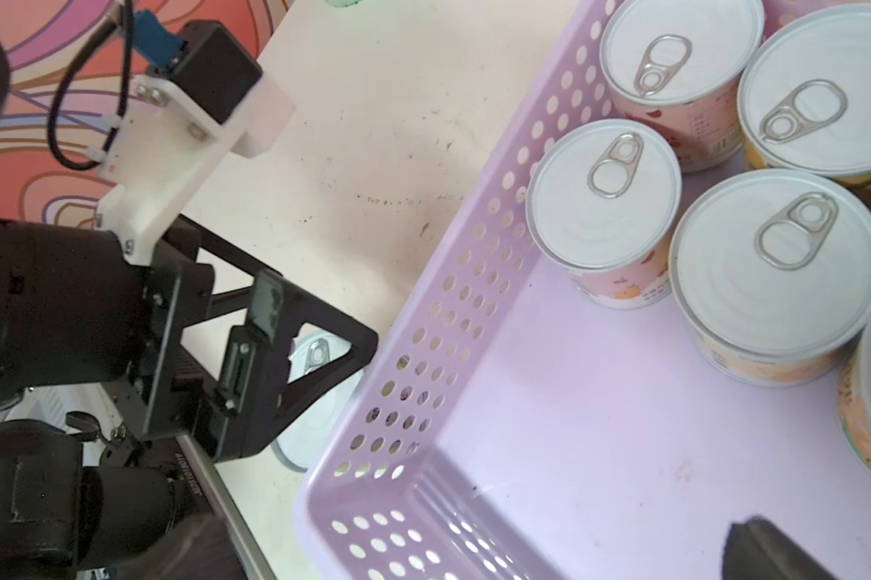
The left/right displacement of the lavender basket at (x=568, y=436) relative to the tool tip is 0.044 m to the right.
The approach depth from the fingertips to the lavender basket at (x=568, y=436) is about 0.148 m.
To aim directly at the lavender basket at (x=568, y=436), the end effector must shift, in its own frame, down.
